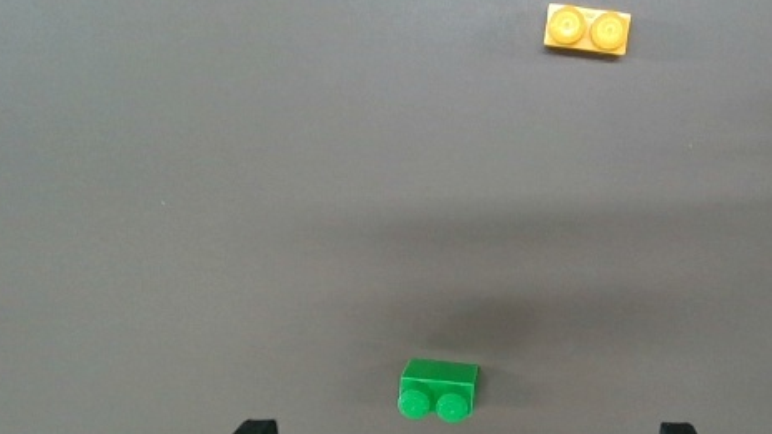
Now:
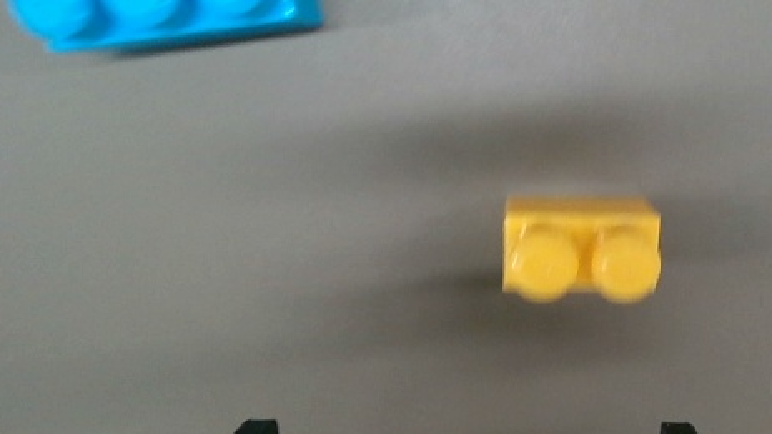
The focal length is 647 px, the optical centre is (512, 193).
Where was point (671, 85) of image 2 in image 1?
out of view
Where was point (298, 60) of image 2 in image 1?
out of view
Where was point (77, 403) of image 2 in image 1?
[288, 104]
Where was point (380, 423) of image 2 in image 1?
[459, 137]
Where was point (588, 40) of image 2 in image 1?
out of view
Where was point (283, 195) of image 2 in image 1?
out of view
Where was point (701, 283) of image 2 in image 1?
[654, 73]
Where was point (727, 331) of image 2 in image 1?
[667, 105]
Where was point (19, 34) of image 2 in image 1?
out of view
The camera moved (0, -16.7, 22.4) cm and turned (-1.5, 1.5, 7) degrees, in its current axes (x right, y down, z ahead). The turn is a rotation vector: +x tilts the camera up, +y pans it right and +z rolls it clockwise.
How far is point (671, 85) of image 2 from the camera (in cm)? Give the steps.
In image 1: out of view, so can't triangulate
Estimated depth ≈ 28.3 cm
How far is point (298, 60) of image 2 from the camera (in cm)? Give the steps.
In image 1: out of view, so can't triangulate
Estimated depth ≈ 27.9 cm
